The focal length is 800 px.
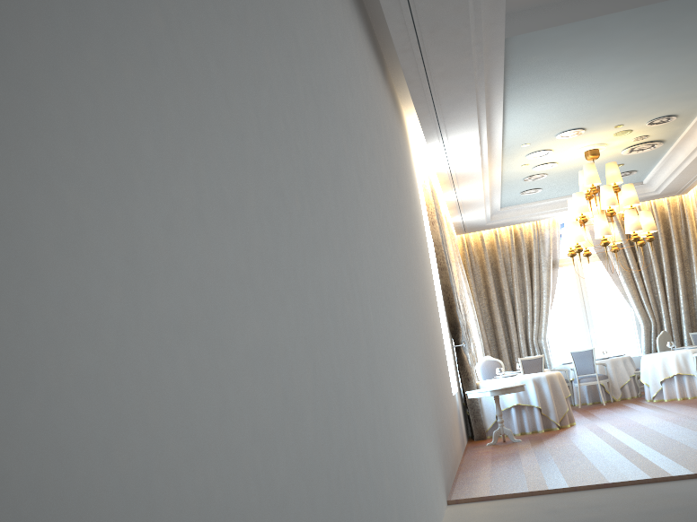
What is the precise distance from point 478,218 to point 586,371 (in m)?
3.75

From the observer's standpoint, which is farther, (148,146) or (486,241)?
(486,241)

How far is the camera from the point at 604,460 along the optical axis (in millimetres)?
8089

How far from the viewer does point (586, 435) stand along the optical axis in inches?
416

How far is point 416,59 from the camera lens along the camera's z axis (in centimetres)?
765

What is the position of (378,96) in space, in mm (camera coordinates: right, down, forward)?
(268, -1484, 7263)

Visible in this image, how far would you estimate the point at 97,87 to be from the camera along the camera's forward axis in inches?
57.7

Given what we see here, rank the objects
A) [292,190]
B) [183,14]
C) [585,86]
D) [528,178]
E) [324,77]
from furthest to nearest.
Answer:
[528,178], [585,86], [324,77], [292,190], [183,14]

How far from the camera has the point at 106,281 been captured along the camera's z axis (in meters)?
1.36

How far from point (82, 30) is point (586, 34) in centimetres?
783

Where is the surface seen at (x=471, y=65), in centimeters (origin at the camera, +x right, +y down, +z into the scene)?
(121, -194, 804)

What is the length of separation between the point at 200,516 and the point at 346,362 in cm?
188

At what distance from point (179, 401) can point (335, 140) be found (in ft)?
9.31

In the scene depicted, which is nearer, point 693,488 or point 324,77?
point 324,77

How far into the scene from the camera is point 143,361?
1447mm

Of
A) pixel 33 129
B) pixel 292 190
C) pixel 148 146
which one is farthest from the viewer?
pixel 292 190

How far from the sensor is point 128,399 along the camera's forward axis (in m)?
1.36

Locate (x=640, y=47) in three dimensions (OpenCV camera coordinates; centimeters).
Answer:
(323, -236, 910)

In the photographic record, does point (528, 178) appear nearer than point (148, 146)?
No

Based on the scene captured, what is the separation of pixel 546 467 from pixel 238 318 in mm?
6787

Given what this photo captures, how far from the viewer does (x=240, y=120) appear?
95.3 inches

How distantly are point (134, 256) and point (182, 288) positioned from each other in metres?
0.23

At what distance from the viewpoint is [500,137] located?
1163 cm
